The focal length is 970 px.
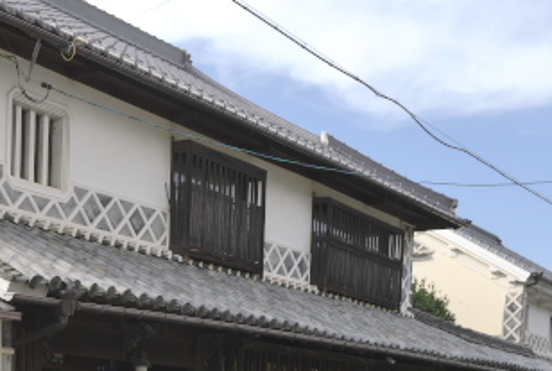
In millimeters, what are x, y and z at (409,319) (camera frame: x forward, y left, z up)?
(22449, -2989, -3055)

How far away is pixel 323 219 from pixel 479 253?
13.0 metres

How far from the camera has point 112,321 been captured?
12.2m

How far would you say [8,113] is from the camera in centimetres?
1206

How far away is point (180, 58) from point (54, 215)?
446 inches

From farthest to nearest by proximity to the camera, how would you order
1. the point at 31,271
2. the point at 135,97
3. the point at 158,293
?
1. the point at 135,97
2. the point at 158,293
3. the point at 31,271

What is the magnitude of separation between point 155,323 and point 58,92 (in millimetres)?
3381

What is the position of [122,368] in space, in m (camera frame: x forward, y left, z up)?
(13.91, 2.22, -2.67)

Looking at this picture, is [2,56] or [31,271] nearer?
[31,271]

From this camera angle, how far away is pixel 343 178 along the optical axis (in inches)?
776

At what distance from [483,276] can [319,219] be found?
521 inches

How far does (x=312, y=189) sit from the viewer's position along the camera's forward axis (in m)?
19.4

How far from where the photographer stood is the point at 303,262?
62.2 feet

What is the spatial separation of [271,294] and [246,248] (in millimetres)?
998

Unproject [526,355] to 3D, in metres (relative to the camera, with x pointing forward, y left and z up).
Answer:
(27.53, -6.77, -4.69)

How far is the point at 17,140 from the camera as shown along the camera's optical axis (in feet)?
40.3

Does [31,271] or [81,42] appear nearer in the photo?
[31,271]

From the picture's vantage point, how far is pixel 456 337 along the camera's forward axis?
22746 mm

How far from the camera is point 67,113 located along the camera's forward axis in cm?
1312

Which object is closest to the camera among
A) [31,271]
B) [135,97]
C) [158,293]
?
[31,271]

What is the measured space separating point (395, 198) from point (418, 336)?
306cm

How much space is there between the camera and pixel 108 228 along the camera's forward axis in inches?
541

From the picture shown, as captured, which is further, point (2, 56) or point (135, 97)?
point (135, 97)
